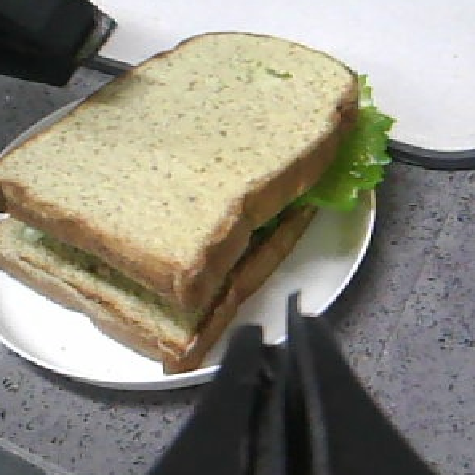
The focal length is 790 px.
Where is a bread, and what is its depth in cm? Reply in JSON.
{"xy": [149, 189], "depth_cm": 29.6}
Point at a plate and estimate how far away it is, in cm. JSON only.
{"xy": [53, 336], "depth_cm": 32.4}
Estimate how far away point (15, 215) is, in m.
0.314
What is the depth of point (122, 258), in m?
0.277
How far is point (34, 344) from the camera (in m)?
0.319
